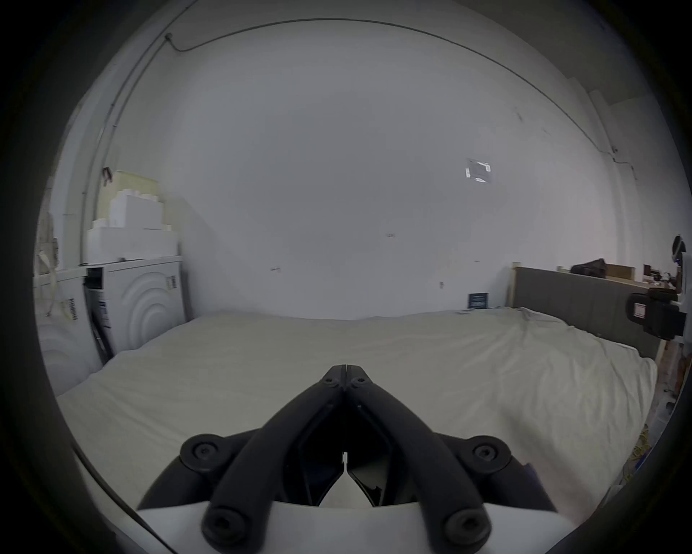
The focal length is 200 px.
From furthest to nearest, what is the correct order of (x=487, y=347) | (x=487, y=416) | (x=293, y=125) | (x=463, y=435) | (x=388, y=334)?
(x=293, y=125), (x=388, y=334), (x=487, y=347), (x=487, y=416), (x=463, y=435)

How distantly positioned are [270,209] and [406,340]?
0.965 m

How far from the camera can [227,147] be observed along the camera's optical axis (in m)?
0.979

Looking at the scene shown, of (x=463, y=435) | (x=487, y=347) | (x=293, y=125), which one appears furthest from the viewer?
(x=293, y=125)

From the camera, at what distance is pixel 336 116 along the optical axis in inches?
39.43

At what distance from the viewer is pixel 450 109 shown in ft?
3.378

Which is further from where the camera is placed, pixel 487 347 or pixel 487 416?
pixel 487 347

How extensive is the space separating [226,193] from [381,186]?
91.8 cm

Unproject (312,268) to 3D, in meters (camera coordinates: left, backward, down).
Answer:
(0.187, -1.116, -0.052)

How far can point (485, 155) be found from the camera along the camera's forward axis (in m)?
1.092

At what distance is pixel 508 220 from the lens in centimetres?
116.2

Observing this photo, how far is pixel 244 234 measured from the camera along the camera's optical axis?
106.7 centimetres

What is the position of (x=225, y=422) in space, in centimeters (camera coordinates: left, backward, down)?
(25.6, -31.1, 30.8)

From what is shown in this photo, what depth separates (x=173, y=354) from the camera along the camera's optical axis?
0.516 metres

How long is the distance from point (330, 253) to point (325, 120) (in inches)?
32.73

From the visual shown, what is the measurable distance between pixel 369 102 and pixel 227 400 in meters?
1.611

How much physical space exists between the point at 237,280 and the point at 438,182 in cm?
135.6

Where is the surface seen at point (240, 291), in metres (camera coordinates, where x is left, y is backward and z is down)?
(0.629, -1.106, 0.081)

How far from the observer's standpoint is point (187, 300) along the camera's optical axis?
42.94 inches

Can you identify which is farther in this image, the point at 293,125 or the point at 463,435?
the point at 293,125

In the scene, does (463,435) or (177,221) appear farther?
(177,221)

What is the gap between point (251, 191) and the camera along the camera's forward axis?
40.77 inches

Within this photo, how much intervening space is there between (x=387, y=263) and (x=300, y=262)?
48.4 cm
